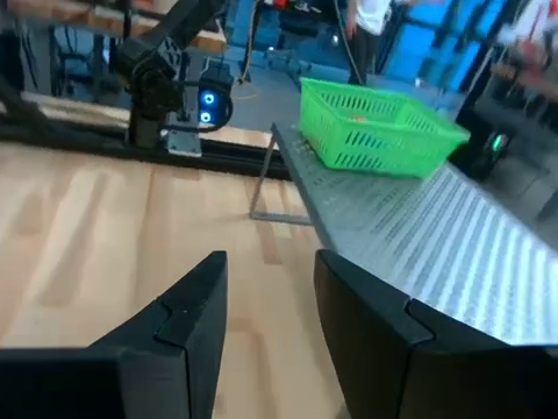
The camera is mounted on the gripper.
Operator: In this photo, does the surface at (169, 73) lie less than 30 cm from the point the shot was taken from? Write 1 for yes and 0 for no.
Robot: 0
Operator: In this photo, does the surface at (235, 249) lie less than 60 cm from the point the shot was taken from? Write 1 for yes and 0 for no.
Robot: 1
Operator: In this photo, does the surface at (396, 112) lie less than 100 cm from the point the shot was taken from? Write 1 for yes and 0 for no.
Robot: 1
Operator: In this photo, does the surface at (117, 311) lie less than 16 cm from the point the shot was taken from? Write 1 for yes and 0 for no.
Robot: 0
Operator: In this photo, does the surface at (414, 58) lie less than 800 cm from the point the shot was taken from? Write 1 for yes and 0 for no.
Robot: 1
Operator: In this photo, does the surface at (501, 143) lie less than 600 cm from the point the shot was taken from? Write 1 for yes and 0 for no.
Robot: 1
